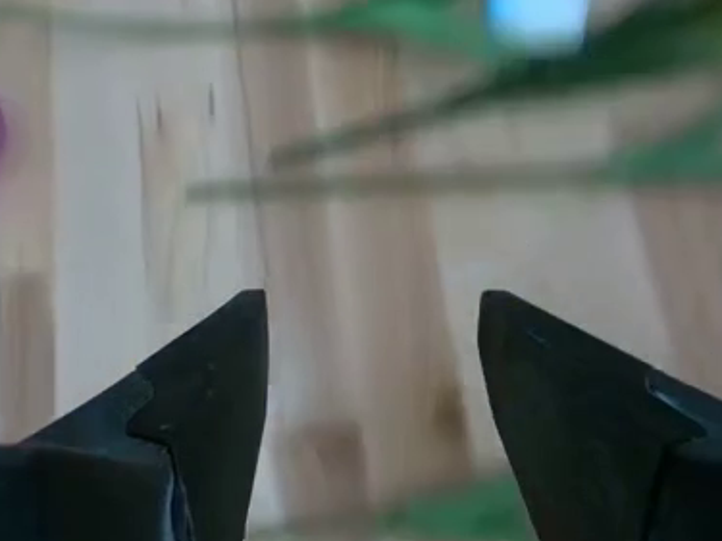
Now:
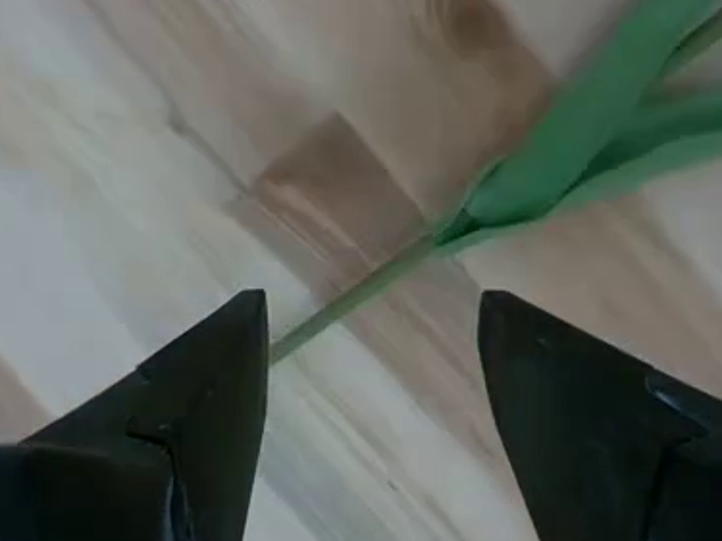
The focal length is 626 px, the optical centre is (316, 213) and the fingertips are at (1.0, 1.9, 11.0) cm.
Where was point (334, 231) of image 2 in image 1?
[322, 487]
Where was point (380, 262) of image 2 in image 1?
[344, 513]
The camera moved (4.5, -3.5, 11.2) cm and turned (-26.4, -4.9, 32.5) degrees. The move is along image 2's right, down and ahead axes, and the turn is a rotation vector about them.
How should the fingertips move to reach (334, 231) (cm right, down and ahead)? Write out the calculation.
In image 1: (322, 487)
Lens distortion: small
Without the rotation = (322, 487) rotated by (26.4, 4.9, -32.5) degrees = (431, 141)
Parallax in x = 431 - 334 = 97 px
Pixels from centre = 431 - 316 = 115 px
Depth = (focal length * move right - pixels from centre * move ahead) / parallax = (626 * 4.5 - 115 * 11.2) / 97 = (2817 - 1288) / 97 = 1529 / 97 = 15.8 cm
Right of the camera = (x - centre x) * depth / focal length = (334 - 316) * 15.8 / 626 = 0.5 cm
Down from the camera = (y - centre y) * depth / focal length = (231 - 213) * 15.8 / 626 = 0.5 cm
Offset = (right, down, depth) - fingertips = (0.5, 0.5, 15.8) - (1.0, 1.9, 11.0) = (-0.5, -1.4, 4.8) cm
Between the fingers? no
